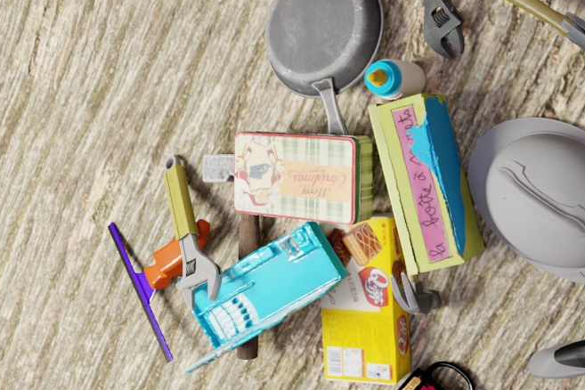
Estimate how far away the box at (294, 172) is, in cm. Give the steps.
Edge pixels: (232, 174), (372, 179)
Actual span ≈ 18.6 cm
Span in the image = √((372 - 232)² + (179 - 174)²) = 140 px
Focal length ≈ 820 px
Depth = focal length × actual span / span in the image = 820 × 18.6 / 140 = 108.9 cm
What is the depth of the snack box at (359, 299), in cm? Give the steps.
Edge pixels: (375, 216), (383, 384)
Actual span ≈ 23.3 cm
Span in the image = √((383 - 375)² + (384 - 216)²) = 168 px
Depth = focal length × actual span / span in the image = 820 × 23.3 / 168 = 113.7 cm
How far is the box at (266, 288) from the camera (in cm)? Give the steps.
Edge pixels: (188, 368), (347, 272)
Actual span ≈ 24.4 cm
Span in the image = √((347 - 188)² + (368 - 272)²) = 186 px
Depth = focal length × actual span / span in the image = 820 × 24.4 / 186 = 107.6 cm
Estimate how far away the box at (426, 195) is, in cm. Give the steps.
Edge pixels: (405, 98), (448, 268)
Actual span ≈ 22.5 cm
Span in the image = √((448 - 405)² + (268 - 98)²) = 175 px
Depth = focal length × actual span / span in the image = 820 × 22.5 / 175 = 105.4 cm
